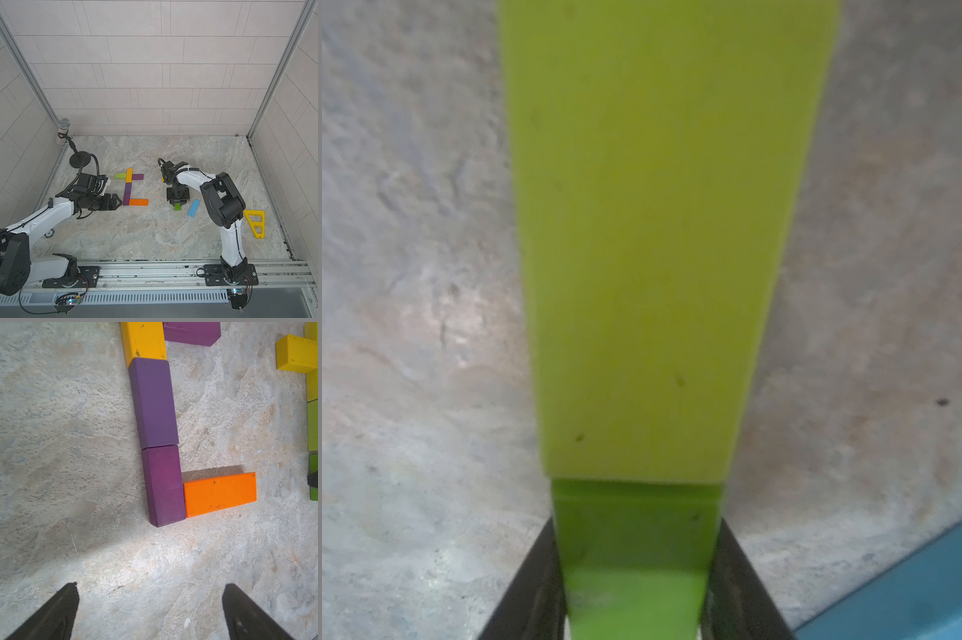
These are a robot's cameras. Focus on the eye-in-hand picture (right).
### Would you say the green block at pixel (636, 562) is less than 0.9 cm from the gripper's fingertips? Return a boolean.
False

